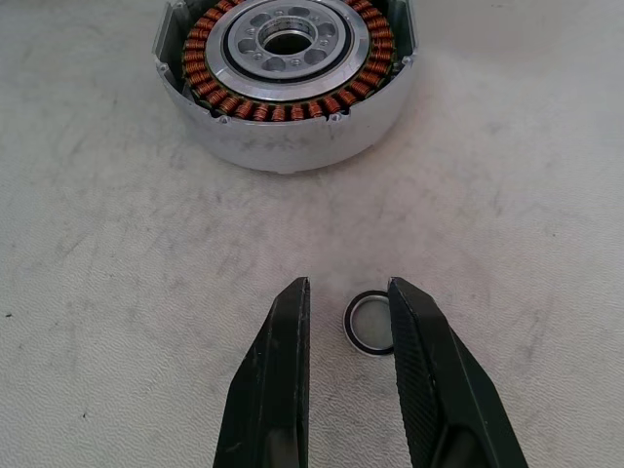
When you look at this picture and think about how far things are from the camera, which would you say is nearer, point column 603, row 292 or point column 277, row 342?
Point column 277, row 342

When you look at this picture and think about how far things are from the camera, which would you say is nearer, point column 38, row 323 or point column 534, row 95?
Point column 38, row 323

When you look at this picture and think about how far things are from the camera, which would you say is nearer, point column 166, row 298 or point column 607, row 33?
Point column 166, row 298

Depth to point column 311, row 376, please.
11.2 centimetres

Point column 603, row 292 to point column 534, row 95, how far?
8.4 centimetres

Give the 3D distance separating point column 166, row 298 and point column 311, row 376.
5.3 centimetres

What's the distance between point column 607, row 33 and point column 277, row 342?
20.3 centimetres

